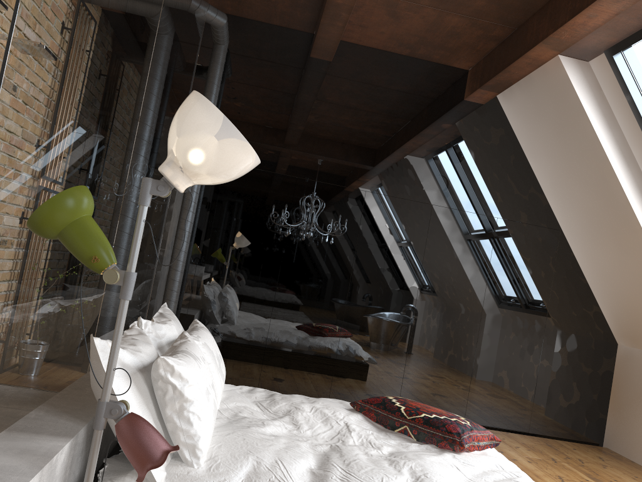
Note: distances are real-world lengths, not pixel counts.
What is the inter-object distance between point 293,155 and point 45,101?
362cm

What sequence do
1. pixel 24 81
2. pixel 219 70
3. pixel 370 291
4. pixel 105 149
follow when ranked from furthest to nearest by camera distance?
pixel 370 291 > pixel 219 70 > pixel 105 149 > pixel 24 81

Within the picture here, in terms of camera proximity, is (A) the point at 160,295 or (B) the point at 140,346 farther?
(A) the point at 160,295

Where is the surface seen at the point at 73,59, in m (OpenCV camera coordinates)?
(-0.78, -0.57, 1.76)

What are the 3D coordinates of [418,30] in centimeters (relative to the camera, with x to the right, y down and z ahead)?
(84, -181, 478)

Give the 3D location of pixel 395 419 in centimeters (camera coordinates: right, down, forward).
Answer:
(41, 98, 305)

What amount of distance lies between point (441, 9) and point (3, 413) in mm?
4026

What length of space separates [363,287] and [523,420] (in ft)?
6.67

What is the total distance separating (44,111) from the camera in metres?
1.61

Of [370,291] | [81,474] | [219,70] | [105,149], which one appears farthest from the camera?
[370,291]

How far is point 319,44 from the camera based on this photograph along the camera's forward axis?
489 centimetres

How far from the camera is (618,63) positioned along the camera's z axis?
13.5 feet

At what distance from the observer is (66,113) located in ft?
5.83

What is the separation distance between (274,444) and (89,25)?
1.73 m

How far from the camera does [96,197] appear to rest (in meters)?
2.28

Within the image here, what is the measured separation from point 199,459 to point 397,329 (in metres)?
3.46

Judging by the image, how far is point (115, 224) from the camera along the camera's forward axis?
105 inches

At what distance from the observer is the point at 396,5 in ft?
14.5

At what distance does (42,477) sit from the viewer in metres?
1.55

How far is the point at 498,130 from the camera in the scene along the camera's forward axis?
5.43 meters

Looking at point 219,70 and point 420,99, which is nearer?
point 219,70

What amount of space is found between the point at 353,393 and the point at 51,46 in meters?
4.22

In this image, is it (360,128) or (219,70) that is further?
(360,128)
